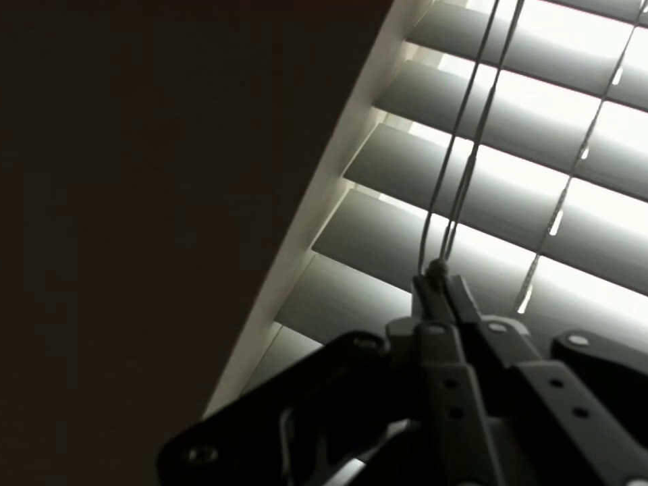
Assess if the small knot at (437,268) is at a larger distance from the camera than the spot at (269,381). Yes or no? yes
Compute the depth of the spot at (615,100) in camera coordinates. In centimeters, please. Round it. 25
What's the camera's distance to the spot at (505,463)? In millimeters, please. 77
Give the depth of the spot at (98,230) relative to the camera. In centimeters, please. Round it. 26
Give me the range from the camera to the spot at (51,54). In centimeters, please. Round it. 29
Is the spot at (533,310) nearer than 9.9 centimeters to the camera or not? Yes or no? no
